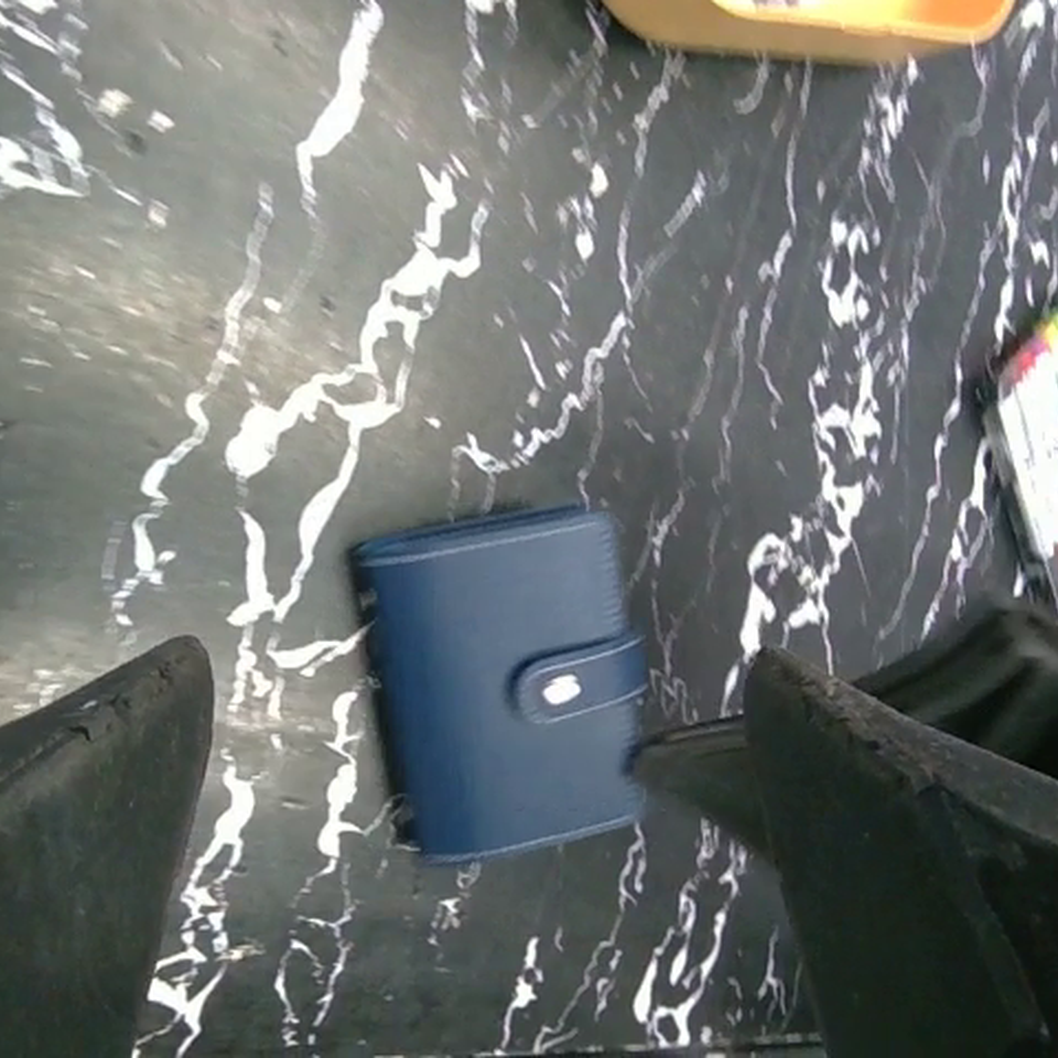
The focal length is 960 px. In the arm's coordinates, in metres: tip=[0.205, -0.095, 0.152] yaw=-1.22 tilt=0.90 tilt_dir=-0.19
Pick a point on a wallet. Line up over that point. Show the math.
Wallet: at (510, 666)
Where the gripper would land: (208, 542)
Offset right in the image ~ 0.080 m
Offset up in the image ~ -0.040 m
Image right, in the arm's axes = (cos(yaw), sin(yaw)) = (cos(-1.22), sin(-1.22)) = (0.344, -0.939)
Image up, in the arm's axes = (-sin(yaw), cos(yaw)) = (0.939, 0.344)
Move = offset right * image right + offset up * image up = 0.080 * (0.344, -0.939) + (-0.040) * (0.939, 0.344) = (-0.010, -0.089) m
Goal = tip + move = (0.205, -0.095) + (-0.010, -0.089) = (0.195, -0.184) m
Distance to move = sqrt((-0.010)**2 + (-0.089)**2) = 0.090 m
Lined up already (within 0.02 m)? 0.090 >= 0.02, so no
